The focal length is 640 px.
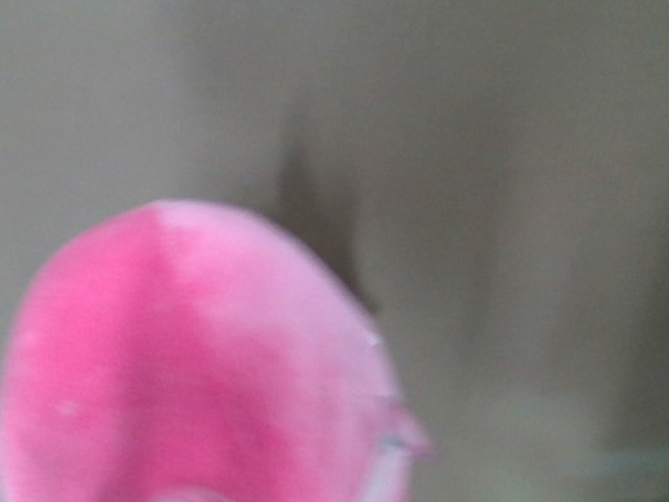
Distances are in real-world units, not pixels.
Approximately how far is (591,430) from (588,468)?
0.054 metres

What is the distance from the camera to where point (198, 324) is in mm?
269

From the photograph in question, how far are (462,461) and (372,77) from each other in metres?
0.434

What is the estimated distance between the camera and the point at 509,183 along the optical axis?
1.956 ft

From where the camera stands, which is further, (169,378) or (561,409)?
(561,409)

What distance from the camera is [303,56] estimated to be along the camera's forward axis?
512 millimetres

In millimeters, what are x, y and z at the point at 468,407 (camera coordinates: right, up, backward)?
(143, -169, -683)

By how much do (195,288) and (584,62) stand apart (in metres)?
0.434

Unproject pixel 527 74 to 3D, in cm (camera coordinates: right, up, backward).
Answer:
(16.1, 14.8, -55.9)

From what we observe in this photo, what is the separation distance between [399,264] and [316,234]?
0.087 metres

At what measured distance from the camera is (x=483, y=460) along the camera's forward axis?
71.6 cm

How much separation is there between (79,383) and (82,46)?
316 mm

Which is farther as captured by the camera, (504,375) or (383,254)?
(504,375)

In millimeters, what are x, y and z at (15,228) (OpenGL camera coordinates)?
(-268, 20, -512)

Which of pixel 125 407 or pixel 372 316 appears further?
pixel 372 316

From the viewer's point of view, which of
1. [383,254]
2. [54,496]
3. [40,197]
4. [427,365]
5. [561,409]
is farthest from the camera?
[561,409]

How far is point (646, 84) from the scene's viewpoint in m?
0.584

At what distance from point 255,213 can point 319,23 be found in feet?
0.532

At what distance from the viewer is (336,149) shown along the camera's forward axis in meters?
0.549

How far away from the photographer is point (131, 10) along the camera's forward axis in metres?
0.471

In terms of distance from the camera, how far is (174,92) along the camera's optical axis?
19.69 inches

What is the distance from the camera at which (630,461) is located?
747mm

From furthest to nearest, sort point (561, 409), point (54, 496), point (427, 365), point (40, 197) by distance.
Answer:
point (561, 409) > point (427, 365) > point (40, 197) > point (54, 496)
